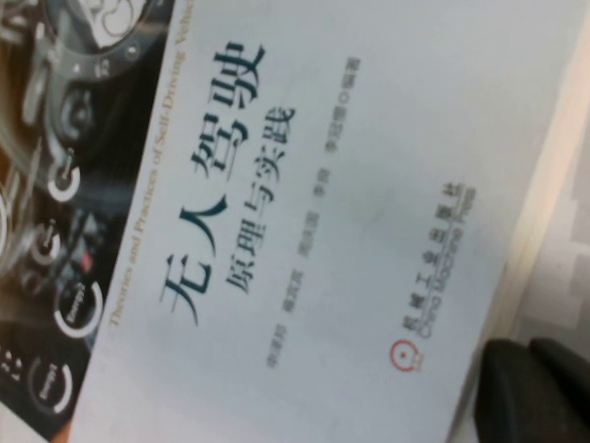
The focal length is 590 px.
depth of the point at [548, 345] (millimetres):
113
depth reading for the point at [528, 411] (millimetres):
90
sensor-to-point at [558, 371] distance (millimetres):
103
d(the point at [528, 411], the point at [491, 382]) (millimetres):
19
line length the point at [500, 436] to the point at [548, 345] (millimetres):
23
